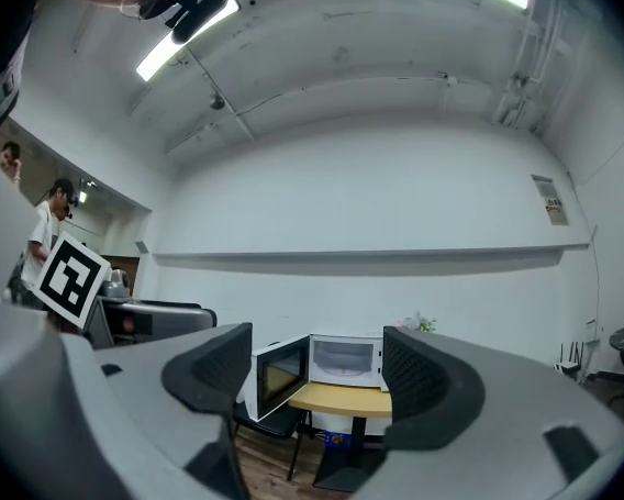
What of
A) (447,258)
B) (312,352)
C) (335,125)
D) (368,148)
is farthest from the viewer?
(335,125)

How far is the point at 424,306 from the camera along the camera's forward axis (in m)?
1.019

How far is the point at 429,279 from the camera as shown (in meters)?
1.063

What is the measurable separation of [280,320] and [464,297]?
1.442 metres

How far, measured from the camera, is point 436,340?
0.191ft

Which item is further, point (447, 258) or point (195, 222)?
point (195, 222)

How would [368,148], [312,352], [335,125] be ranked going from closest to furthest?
[312,352]
[368,148]
[335,125]

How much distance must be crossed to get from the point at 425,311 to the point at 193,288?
230.2cm

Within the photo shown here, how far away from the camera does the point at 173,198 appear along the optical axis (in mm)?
2241

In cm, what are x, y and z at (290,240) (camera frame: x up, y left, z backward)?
(7.9, 17.1, -131.2)

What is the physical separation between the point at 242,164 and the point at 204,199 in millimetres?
658

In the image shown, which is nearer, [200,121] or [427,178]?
[427,178]

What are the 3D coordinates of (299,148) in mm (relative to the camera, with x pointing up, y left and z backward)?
(1101, 140, -1638)

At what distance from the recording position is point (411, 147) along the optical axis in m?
1.256

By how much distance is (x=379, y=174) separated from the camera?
1264mm

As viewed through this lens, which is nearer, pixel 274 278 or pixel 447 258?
pixel 447 258

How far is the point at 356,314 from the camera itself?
1145 millimetres

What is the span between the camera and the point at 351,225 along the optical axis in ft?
3.942

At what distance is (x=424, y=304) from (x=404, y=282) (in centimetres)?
21.7

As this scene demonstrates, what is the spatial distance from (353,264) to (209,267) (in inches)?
60.95

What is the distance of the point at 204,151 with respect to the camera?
2156mm

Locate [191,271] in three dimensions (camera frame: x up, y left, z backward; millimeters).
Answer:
(-271, 1477, -1776)

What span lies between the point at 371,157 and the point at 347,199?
1.661 ft
